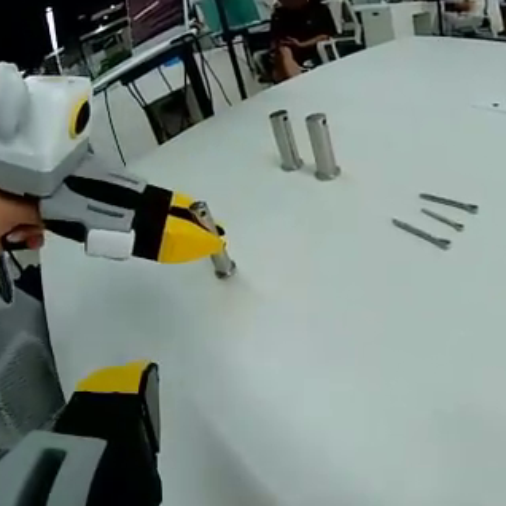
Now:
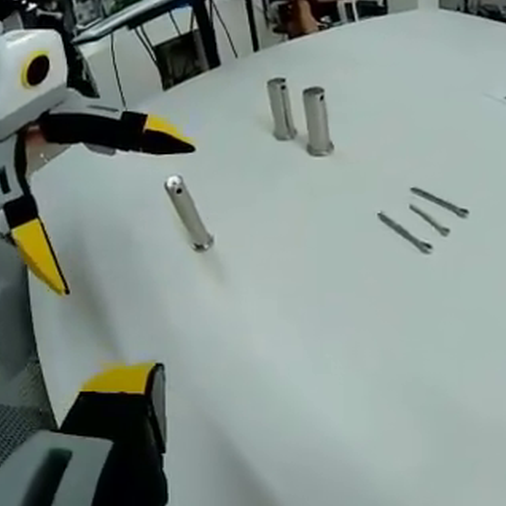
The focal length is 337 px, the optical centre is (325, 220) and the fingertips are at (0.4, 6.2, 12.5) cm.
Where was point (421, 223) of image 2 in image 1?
[434, 223]
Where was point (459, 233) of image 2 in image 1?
[471, 228]
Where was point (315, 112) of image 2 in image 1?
[320, 137]
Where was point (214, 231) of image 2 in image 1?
[234, 258]
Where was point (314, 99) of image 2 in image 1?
[317, 124]
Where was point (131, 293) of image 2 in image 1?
[156, 326]
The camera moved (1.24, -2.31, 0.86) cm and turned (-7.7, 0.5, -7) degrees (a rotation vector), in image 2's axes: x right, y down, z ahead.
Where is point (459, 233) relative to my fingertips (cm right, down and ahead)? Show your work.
In image 1: (471, 228)
Lens distortion: small
With the camera's turn undone = (471, 228) rotated by (7.7, -0.5, 7) degrees = (469, 200)
Shift in y = 200 - 233 = -33 px
Pixels from centre = 200 - 220 = -20 px
Depth = (focal length * move down - pixels from centre * move ahead) / shift = (337 * (-2.31) - (-20) * 0.86) / (-33) = (-778.47 - (-17.2)) / (-33) = -761.27 / (-33) = 23.1 cm
Right of the camera ≈ 9.6 cm
Down from the camera ≈ 0.9 cm
From the fingertips = (right, down, depth) - fingertips = (9.6, 0.9, 23.1) - (0.4, 6.2, 12.5) = (9.2, -5.3, 10.6) cm
Is that point where the fingertips would close? no
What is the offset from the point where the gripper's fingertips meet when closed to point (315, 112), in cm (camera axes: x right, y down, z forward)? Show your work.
In image 1: (320, 137)
Lens distortion: too large to triangulate
Depth ≈ 29.0 cm
Right of the camera ≈ -0.9 cm
Down from the camera ≈ -9.7 cm
From the fingertips = (right, down, depth) - fingertips = (-0.9, -9.7, 29.0) - (0.4, 6.2, 12.5) = (-1.3, -15.9, 16.5) cm
Is that point where the fingertips would close? no
